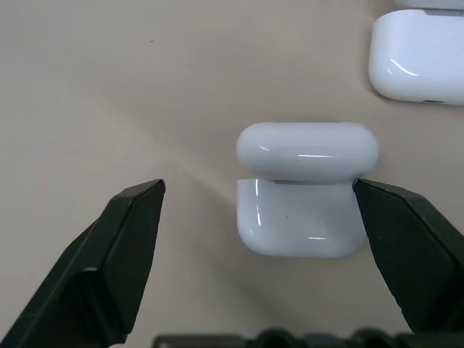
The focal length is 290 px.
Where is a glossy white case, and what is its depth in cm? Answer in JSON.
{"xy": [299, 210], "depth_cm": 10.2}
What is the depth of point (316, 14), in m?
0.120
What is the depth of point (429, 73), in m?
0.095
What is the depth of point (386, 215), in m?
0.080
